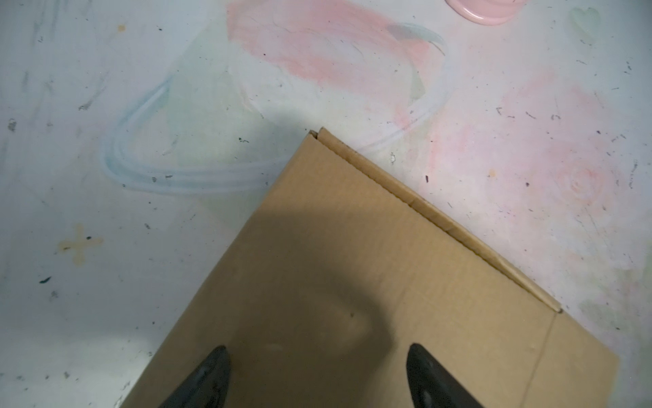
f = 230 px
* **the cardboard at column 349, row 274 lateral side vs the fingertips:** right
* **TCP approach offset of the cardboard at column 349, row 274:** 21 millimeters
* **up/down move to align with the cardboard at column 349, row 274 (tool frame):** up: 22 millimeters
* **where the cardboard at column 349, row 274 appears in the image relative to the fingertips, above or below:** above
